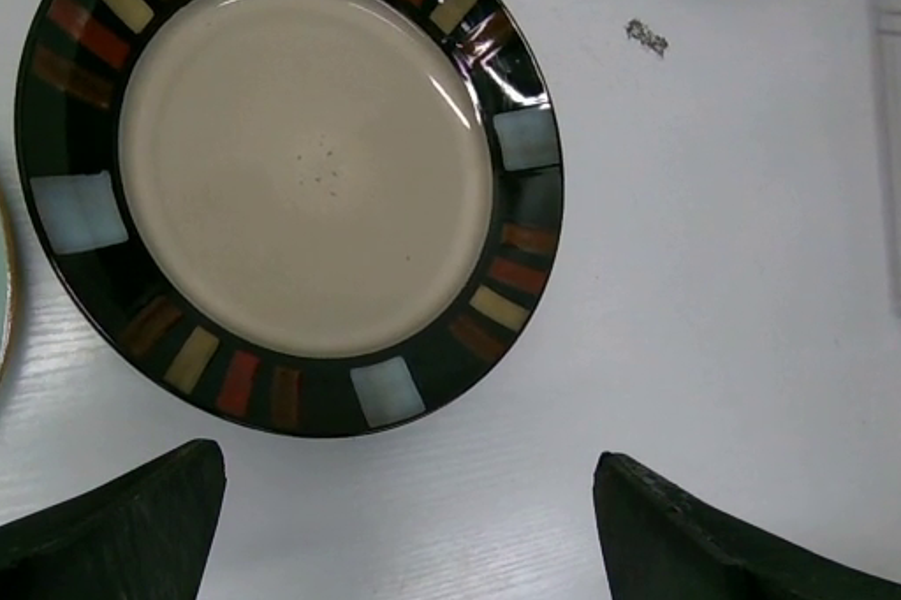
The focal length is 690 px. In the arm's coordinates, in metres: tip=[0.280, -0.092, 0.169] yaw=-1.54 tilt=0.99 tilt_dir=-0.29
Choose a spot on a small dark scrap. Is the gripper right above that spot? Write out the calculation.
Small dark scrap: at (637, 30)
Spot straight below the gripper: (272, 436)
Gap right in the image ≈ 0.197 m
Gap up in the image ≈ 0.215 m
Image right, in the arm's axes = (cos(yaw), sin(yaw)) = (cos(-1.54), sin(-1.54)) = (0.031, -1.000)
Image up, in the arm's axes = (-sin(yaw), cos(yaw)) = (1.000, 0.031)
Move = gap right * image right + gap up * image up = 0.197 * (0.031, -1.000) + 0.215 * (1.000, 0.031) = (0.221, -0.190) m
New position = tip + move = (0.280, -0.092) + (0.221, -0.190) = (0.501, -0.282) m
Distance to move = sqrt(0.221^2 + (-0.190)^2) = 0.291 m
Lined up (within 0.02 m)? 0.291 >= 0.02, so no
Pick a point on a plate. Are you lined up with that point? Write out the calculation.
Plate: at (289, 162)
Spot straight below the gripper: (272, 436)
Gap right in the image ≈ 0.007 m
Gap up in the image ≈ 0.112 m
Image right, in the arm's axes = (cos(yaw), sin(yaw)) = (cos(-1.54), sin(-1.54)) = (0.031, -1.000)
Image up, in the arm's axes = (-sin(yaw), cos(yaw)) = (1.000, 0.031)
Move = gap right * image right + gap up * image up = 0.007 * (0.031, -1.000) + 0.112 * (1.000, 0.031) = (0.112, -0.004) m
New position = tip + move = (0.280, -0.092) + (0.112, -0.004) = (0.392, -0.096) m
Distance to move = sqrt(0.112^2 + (-0.004)^2) = 0.112 m
Lined up (within 0.02 m)? 0.112 >= 0.02, so no
